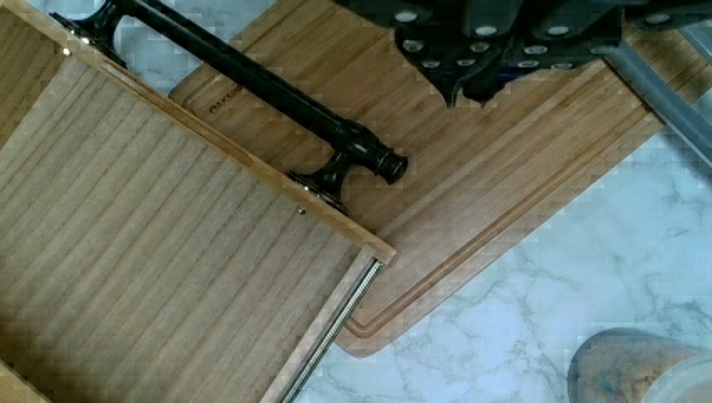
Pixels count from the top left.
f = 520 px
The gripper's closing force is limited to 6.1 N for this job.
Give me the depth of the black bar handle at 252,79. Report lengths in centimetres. About 39.5cm
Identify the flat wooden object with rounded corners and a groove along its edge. It is a wooden cutting board.
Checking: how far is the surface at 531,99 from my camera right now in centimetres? About 43.5cm
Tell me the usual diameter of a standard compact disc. A standard compact disc is 12 centimetres in diameter.
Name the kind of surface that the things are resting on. A white and grey marble-patterned surface.
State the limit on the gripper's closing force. 6.1 N
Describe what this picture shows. A robot's dark gripper hangs over a wooden cutting board on a marble-patterned surface, beside an open wooden drawer or tray with a black bar handle.
